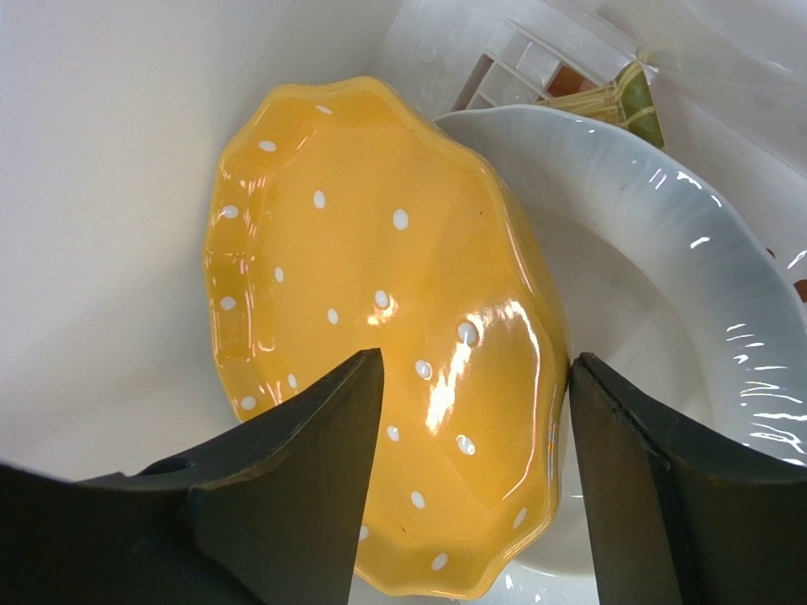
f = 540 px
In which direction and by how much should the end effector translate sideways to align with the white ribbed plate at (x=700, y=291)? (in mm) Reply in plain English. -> Measured sideways from the fingers, the position of the white ribbed plate at (x=700, y=291) is 64 mm to the right.
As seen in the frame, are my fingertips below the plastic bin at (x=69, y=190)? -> Yes.
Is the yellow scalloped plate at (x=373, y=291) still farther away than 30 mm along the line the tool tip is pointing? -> yes
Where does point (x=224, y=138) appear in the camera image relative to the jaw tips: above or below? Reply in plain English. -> In the camera image, point (x=224, y=138) is above the jaw tips.
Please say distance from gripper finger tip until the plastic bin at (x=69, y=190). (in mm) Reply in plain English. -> Measured from the fingertips, the plastic bin at (x=69, y=190) is 161 mm away.
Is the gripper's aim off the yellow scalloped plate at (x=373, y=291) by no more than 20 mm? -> no
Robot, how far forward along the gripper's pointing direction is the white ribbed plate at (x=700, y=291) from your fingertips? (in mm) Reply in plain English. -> The along-axis distance from the fingertips to the white ribbed plate at (x=700, y=291) works out to 17 mm.
